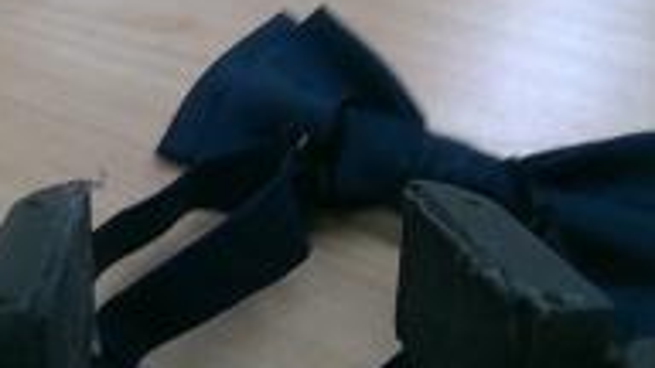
The distance between the camera and the surface at x=49, y=138 comes out to 16.3 cm.
In camera coordinates, the surface at x=237, y=83 has a depth of 16.1 cm.
The photo places the surface at x=284, y=328 at a depth of 14.2 cm.
Depth-wise, of the surface at x=151, y=339 and the surface at x=452, y=202, the nearer is the surface at x=452, y=202.
In the real scene, the surface at x=49, y=138 and the surface at x=452, y=202 are separated by 10.3 cm, point to point.
In the depth comparison of the surface at x=63, y=342 and the surface at x=295, y=267, the closer one is the surface at x=63, y=342.
